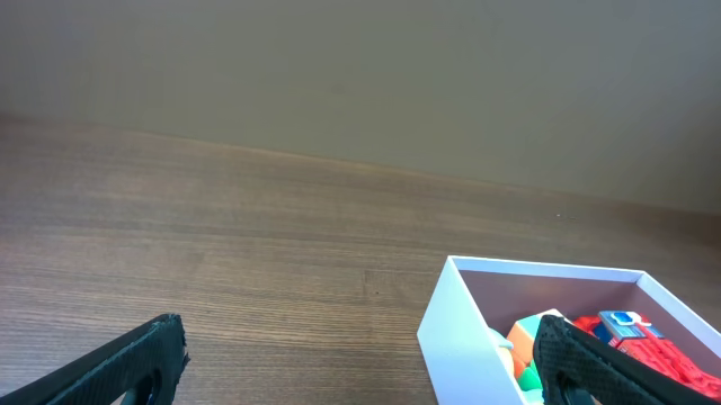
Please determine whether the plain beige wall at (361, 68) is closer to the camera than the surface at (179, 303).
Nope
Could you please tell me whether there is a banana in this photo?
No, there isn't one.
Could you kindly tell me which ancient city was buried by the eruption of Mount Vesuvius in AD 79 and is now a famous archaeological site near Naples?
Pompeii
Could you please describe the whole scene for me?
A white open-topped box holding colourful items, including red, green, orange and blue pieces, sits on a brown wood-grain surface at the lower right. Two dark gripper fingers reach in from the bottom of the view, one of them in front of the box. A plain, greyish background fills the top of the photo.
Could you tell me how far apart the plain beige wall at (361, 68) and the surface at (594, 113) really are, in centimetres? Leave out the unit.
41.1
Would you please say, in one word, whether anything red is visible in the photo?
Yes
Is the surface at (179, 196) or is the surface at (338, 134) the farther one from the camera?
surface at (338, 134)
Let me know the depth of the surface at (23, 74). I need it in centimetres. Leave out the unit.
52.2
